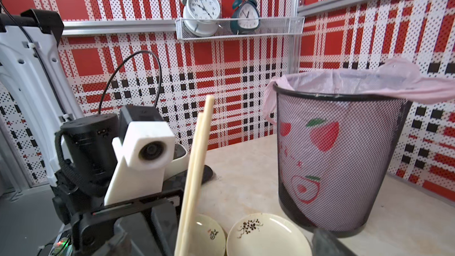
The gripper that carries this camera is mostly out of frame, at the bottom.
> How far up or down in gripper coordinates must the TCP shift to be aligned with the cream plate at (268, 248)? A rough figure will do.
Down: 0.25 m.
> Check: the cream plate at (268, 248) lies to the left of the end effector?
No.
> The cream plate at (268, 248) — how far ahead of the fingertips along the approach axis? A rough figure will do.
About 0.18 m.
